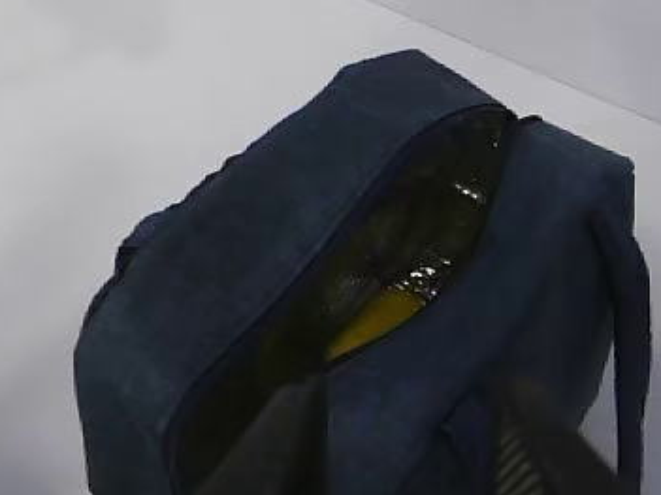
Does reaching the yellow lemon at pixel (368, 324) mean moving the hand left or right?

Left.

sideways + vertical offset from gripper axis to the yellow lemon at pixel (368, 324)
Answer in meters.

It's 0.010 meters to the left and 0.083 meters down in the gripper's frame.

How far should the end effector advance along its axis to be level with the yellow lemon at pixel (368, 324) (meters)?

0.182 meters along the approach axis.

